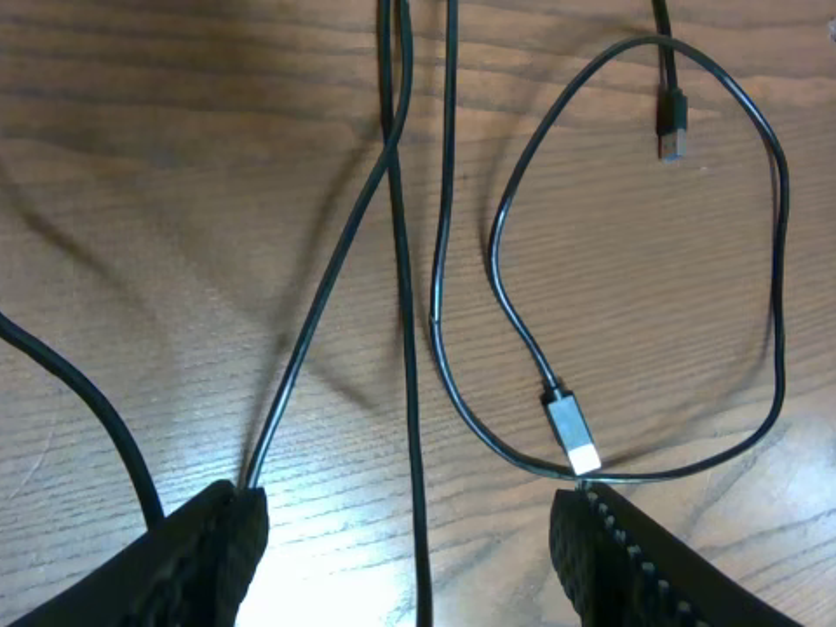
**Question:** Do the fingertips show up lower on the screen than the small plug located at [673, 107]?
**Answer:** yes

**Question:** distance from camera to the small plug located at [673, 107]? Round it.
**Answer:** 11 inches

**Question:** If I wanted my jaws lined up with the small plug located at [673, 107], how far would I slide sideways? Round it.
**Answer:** right 5 inches

